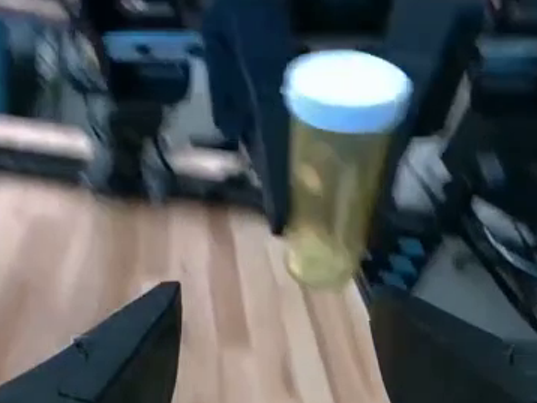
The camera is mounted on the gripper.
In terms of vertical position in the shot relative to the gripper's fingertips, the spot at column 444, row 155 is further up.
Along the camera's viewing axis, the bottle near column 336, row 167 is 116 millimeters out.
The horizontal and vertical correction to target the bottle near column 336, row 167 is 13 millimeters right and 28 millimeters up.
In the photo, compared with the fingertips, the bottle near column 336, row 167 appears higher.
